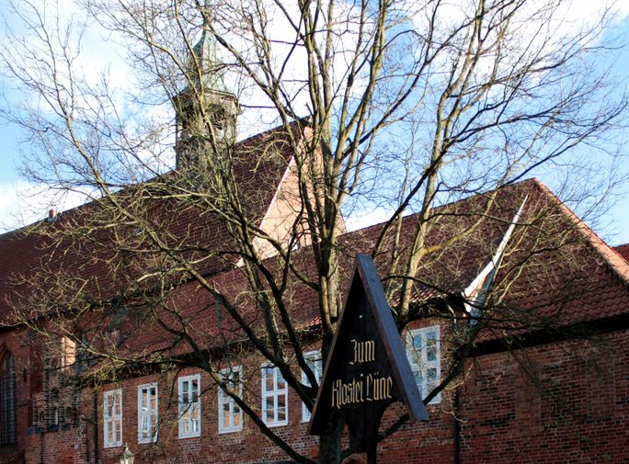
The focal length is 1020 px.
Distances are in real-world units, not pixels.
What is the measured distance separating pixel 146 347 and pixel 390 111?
1141 cm

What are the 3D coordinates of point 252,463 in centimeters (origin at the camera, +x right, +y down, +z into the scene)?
(-156, 581, 2557)

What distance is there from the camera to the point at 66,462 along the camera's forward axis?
32.5 metres

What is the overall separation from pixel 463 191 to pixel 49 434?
22861 millimetres

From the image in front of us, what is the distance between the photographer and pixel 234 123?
15.7 meters

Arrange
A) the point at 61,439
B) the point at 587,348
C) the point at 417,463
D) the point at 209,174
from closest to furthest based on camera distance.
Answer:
the point at 209,174 < the point at 587,348 < the point at 417,463 < the point at 61,439

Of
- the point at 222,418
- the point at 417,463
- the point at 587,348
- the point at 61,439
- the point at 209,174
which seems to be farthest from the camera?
the point at 61,439

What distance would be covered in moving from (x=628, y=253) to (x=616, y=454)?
13119 millimetres

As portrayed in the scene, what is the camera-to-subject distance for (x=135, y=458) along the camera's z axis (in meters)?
29.1

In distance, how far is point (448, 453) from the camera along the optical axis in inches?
834

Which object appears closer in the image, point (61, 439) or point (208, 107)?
point (208, 107)

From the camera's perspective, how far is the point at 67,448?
3261 cm

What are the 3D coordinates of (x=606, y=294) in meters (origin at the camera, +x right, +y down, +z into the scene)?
(5.67, 1.22, 19.83)

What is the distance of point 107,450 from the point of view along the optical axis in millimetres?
30548

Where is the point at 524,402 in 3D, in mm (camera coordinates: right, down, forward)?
(4160, 3386, 20178)

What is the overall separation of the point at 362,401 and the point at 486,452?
1371cm

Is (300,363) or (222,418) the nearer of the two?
(300,363)

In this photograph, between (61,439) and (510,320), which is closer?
(510,320)

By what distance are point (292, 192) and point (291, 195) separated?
2.40ft

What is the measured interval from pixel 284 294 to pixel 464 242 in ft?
10.5

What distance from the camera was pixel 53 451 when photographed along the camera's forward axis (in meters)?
33.4

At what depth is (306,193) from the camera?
50.2ft

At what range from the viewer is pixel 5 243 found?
45028 mm
